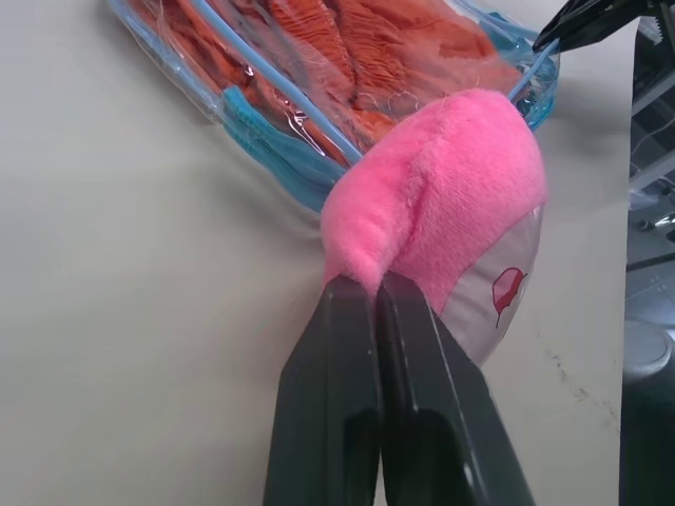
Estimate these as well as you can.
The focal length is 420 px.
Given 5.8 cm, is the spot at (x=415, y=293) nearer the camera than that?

No.

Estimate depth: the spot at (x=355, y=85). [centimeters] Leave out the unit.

17.6

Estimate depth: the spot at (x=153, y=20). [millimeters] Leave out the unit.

161

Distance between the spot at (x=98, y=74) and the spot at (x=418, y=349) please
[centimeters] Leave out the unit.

15.5

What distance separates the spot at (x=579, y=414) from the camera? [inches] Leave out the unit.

5.9

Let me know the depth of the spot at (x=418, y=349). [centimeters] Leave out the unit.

6.5

